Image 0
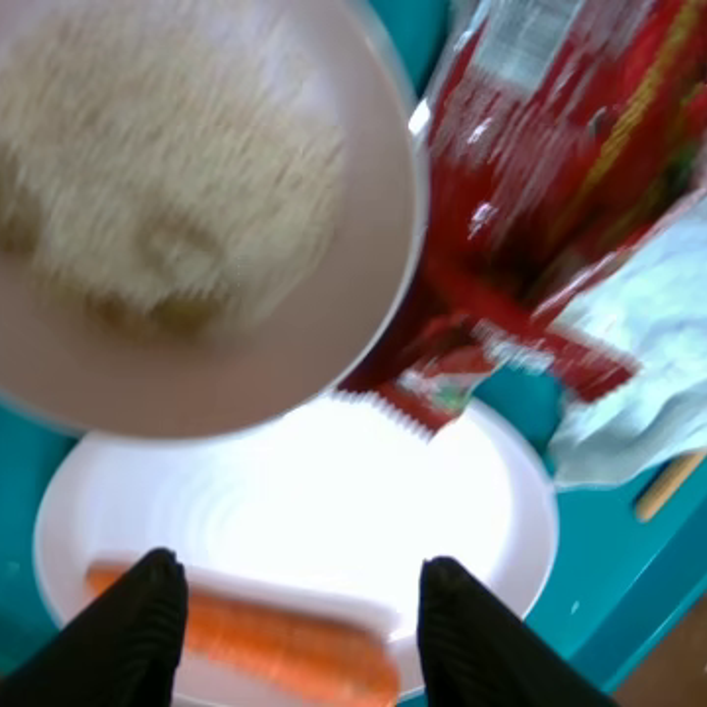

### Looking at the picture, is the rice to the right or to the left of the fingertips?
Left

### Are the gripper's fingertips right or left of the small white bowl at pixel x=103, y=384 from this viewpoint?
Right

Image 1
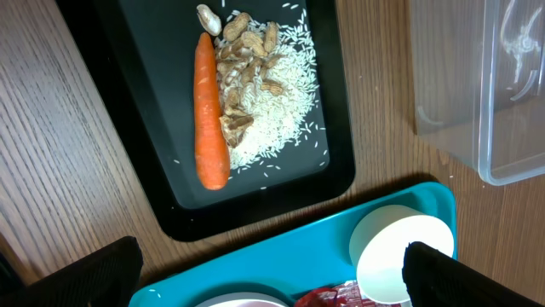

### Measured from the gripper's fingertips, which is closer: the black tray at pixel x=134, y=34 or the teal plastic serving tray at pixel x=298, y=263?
The black tray

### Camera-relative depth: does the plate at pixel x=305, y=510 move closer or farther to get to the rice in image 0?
Closer

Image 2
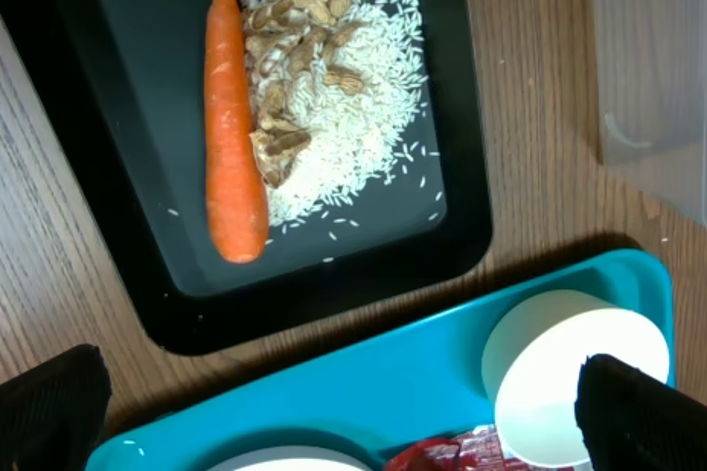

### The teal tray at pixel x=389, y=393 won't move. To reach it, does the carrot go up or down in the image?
Down

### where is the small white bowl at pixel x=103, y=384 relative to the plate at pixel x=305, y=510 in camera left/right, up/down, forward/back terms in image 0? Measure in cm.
Left: 5.4 cm / up: 5.0 cm / back: 7.1 cm

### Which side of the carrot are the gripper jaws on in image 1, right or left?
Right

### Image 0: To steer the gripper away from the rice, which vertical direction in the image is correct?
Down

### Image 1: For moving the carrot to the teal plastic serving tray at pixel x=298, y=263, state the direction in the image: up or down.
Down

